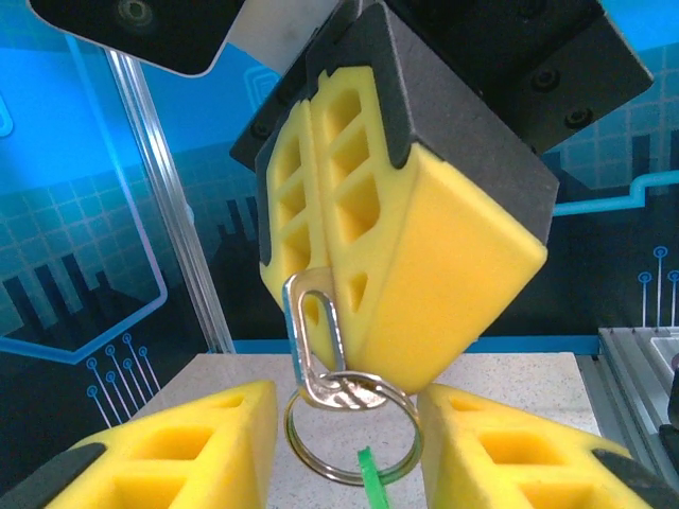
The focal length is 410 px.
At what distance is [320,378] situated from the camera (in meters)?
0.064

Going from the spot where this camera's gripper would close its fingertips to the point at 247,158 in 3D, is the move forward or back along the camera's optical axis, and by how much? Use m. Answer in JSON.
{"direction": "forward", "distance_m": 0.041}

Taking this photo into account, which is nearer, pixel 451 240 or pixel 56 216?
pixel 451 240

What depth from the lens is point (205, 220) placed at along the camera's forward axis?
82.1 centimetres

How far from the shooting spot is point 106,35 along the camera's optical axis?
9.6 cm

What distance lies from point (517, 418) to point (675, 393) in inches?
16.73

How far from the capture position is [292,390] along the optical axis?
67.9 centimetres

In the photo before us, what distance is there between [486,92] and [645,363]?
2.034ft

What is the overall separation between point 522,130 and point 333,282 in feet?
0.241

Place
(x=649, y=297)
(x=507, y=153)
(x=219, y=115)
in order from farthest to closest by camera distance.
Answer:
(x=219, y=115), (x=649, y=297), (x=507, y=153)

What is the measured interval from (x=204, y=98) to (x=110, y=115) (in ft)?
0.537

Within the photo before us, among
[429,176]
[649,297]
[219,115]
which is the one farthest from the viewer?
[219,115]

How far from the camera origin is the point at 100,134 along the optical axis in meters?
0.691

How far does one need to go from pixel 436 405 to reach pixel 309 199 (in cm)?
4.7

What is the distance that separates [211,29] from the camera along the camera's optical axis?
101mm

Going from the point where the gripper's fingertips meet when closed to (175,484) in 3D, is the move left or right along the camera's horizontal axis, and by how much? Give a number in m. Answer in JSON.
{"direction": "left", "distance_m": 0.024}

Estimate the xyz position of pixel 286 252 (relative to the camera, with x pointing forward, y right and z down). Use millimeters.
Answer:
(89, -11, 0)

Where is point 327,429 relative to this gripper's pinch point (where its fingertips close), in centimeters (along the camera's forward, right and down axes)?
(48.0, -1.8, 21.1)

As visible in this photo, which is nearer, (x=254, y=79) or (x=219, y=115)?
(x=254, y=79)

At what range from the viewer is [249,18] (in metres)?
0.111

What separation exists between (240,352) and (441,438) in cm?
88.0

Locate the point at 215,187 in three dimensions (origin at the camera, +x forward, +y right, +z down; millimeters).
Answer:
(784, -235, -127)

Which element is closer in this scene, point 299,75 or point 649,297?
point 299,75

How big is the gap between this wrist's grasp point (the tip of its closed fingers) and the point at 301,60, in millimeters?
87

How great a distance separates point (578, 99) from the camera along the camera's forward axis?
0.331 feet

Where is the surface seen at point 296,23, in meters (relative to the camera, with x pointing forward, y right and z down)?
(0.113, -0.012, -0.063)

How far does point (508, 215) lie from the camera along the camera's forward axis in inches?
2.82
